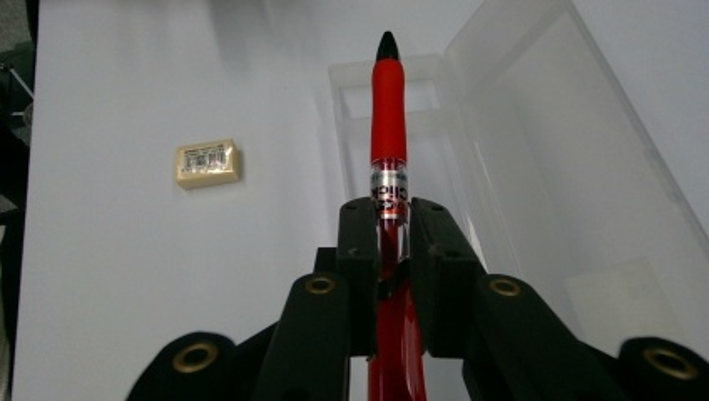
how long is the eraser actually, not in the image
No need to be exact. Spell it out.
three centimetres
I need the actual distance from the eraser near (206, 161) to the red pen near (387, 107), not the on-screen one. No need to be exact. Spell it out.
fourteen centimetres
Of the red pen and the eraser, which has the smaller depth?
the red pen
